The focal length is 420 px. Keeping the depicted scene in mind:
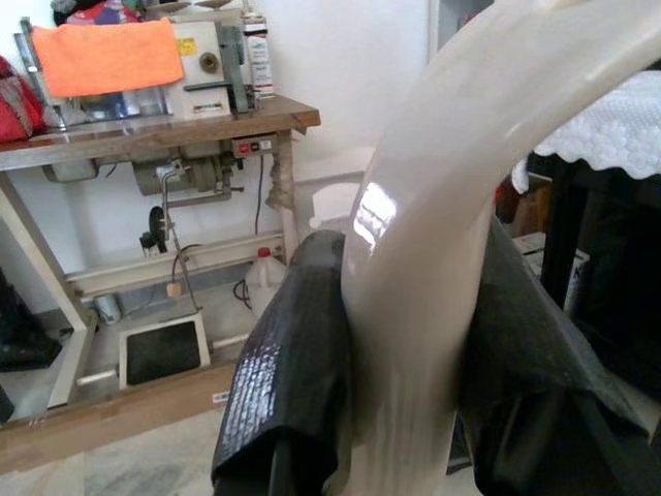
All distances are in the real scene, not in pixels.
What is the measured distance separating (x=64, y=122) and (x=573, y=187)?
3.619ft

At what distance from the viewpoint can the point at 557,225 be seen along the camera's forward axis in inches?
34.76

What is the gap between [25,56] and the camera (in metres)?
0.866

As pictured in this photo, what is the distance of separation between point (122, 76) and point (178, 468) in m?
0.872

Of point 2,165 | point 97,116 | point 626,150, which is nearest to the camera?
point 626,150

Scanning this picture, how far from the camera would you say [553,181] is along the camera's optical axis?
2.717 ft

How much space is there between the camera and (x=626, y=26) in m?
0.065

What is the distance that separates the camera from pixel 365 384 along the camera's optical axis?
0.068m

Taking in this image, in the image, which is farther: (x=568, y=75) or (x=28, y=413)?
(x=28, y=413)

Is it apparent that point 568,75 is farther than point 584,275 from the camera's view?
No

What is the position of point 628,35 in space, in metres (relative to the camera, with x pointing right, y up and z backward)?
(0.046, 0.032, -0.065)

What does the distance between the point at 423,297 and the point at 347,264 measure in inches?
0.50

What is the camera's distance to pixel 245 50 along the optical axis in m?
1.110

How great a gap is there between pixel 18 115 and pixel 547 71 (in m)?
1.083

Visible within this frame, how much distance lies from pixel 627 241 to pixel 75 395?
4.582 feet

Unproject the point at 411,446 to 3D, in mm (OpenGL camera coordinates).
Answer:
(15, -38, -76)

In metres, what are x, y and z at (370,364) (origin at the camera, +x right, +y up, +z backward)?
(0.006, -0.020, -0.066)

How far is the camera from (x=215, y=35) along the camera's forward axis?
944 millimetres

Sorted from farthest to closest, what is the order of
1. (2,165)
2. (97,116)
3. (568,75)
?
(97,116)
(2,165)
(568,75)

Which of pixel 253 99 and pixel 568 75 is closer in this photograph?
pixel 568 75

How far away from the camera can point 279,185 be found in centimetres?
123.5

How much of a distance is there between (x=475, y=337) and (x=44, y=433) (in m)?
1.189

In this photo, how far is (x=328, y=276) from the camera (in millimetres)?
70
